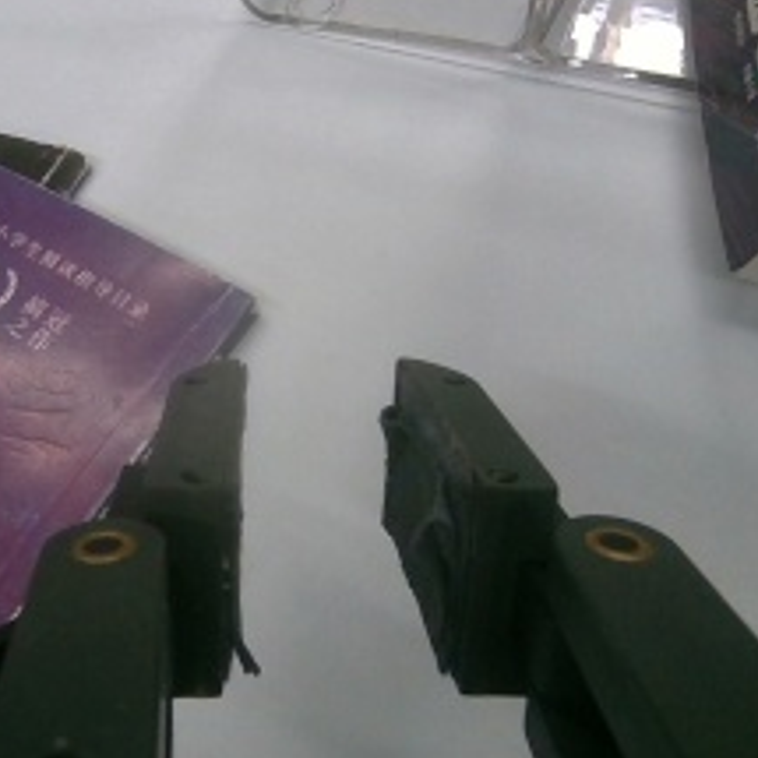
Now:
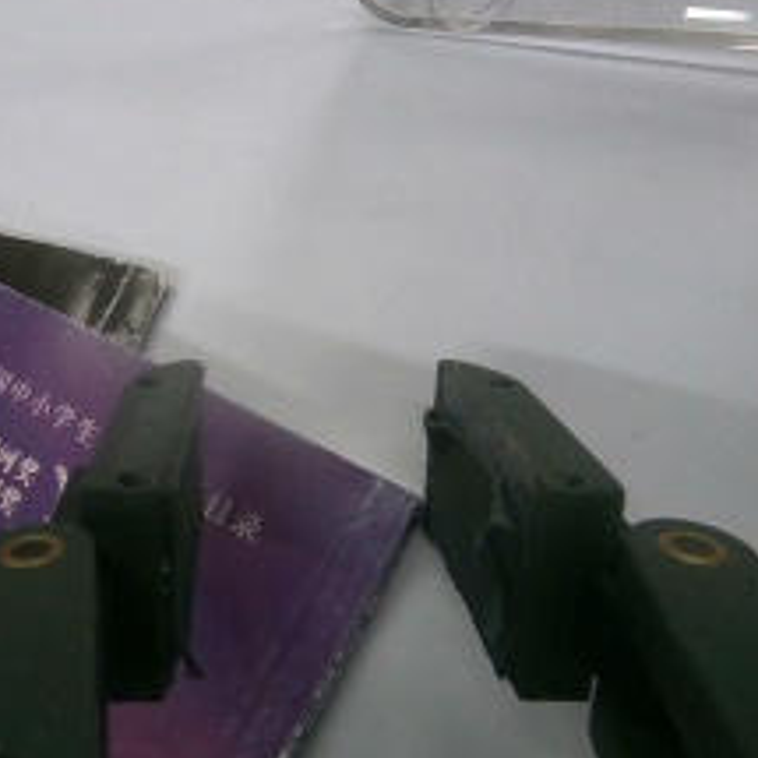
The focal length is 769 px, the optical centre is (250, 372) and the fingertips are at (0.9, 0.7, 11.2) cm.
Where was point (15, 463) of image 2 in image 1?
out of view
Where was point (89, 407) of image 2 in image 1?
[36, 234]
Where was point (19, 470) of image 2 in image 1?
out of view
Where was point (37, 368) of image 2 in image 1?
[0, 209]
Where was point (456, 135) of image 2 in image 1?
[296, 88]
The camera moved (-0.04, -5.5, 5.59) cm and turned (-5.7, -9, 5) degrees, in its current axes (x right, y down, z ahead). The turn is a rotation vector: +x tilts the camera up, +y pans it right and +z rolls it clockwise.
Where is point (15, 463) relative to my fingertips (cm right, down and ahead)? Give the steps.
In image 1: out of view, so can't triangulate
Depth by eye ~ 11.6 cm
Right of the camera = (x - centre x) * depth / focal length = (15 - 250) * 11.6 / 769 = -3.5 cm
Down from the camera = (y - centre y) * depth / focal length = (463 - 372) * 11.6 / 769 = 1.4 cm
Offset = (right, down, depth) - fingertips = (-3.5, 1.4, 11.6) - (0.9, 0.7, 11.2) = (-4.4, 0.7, 0.4) cm
Is that point where the fingertips would close? maybe
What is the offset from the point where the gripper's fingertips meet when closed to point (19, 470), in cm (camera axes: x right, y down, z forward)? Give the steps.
In image 1: out of view, so can't triangulate
Depth by eye ~ 11.2 cm
Right of the camera = (x - centre x) * depth / focal length = (19 - 250) * 11.2 / 769 = -3.4 cm
Down from the camera = (y - centre y) * depth / focal length = (470 - 372) * 11.2 / 769 = 1.4 cm
Offset = (right, down, depth) - fingertips = (-3.4, 1.4, 11.2) - (0.9, 0.7, 11.2) = (-4.3, 0.7, 0.0) cm
Is that point where the fingertips would close? maybe
